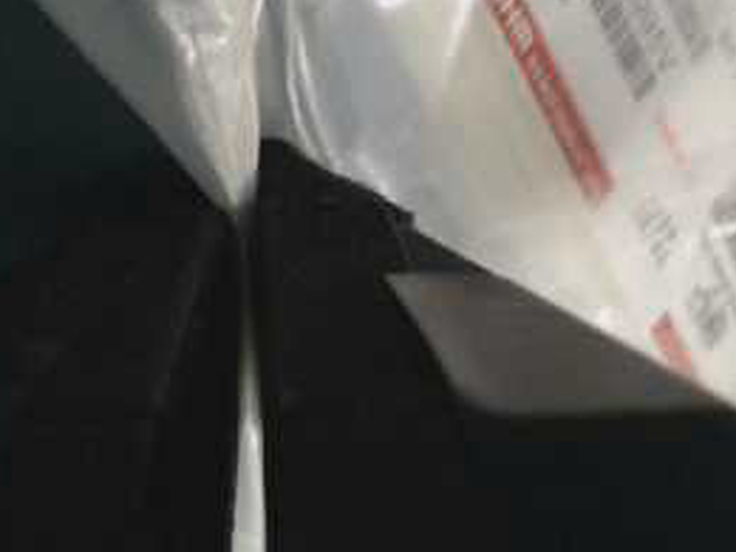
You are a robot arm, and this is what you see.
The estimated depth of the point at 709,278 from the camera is 19.6 cm.
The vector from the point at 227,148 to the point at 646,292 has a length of 5.4 cm.
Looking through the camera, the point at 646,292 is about 19.2 cm away.
